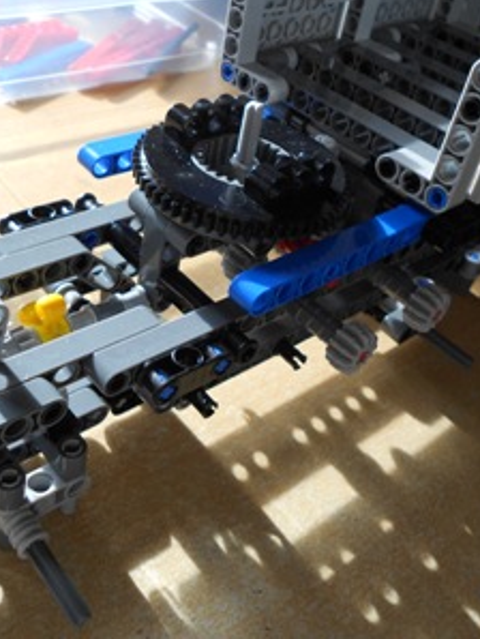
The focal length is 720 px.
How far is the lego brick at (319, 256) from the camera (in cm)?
18.2
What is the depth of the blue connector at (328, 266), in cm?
18.2
